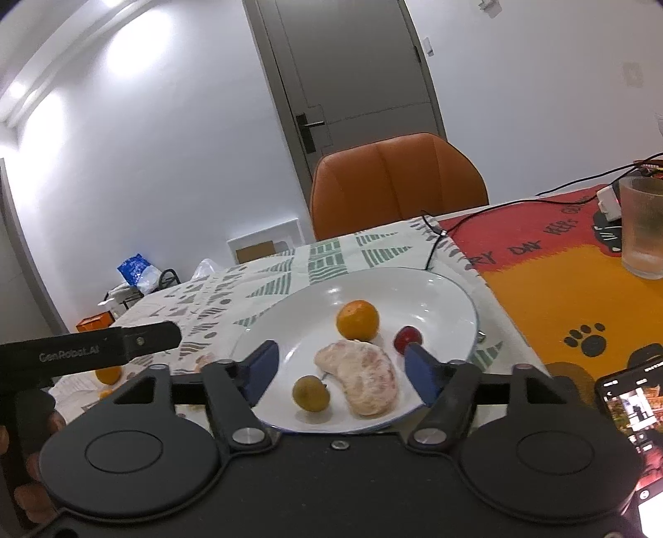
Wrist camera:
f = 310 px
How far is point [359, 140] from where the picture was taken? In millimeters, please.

About 1622 millimeters.

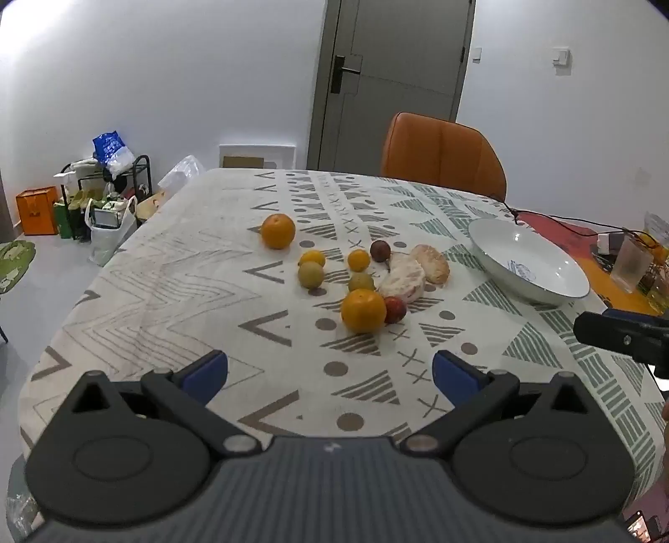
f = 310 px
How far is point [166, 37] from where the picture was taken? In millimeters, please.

About 1189 millimeters.

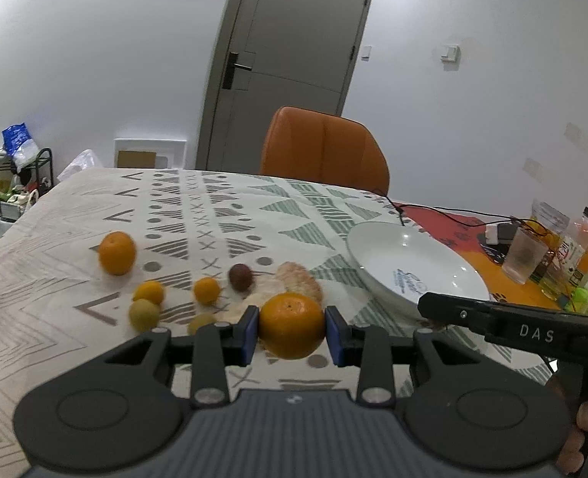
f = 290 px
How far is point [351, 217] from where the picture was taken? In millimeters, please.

About 502 millimeters.

